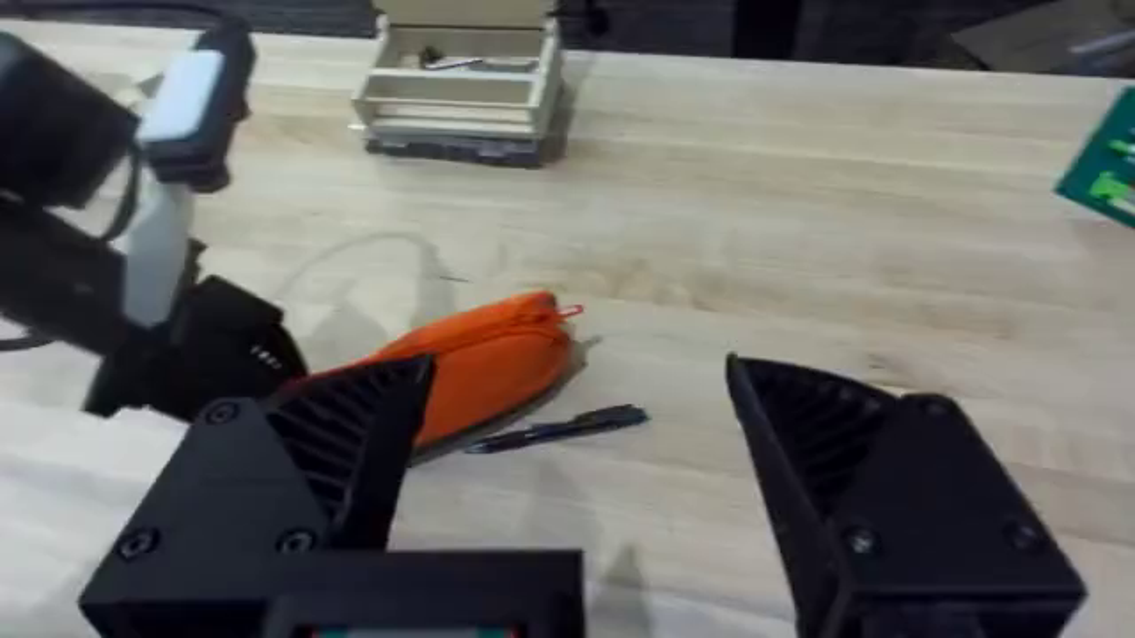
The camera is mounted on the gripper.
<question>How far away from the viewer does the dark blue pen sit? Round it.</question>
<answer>50 centimetres.</answer>
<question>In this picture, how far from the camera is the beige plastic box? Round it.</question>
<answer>61 centimetres.</answer>
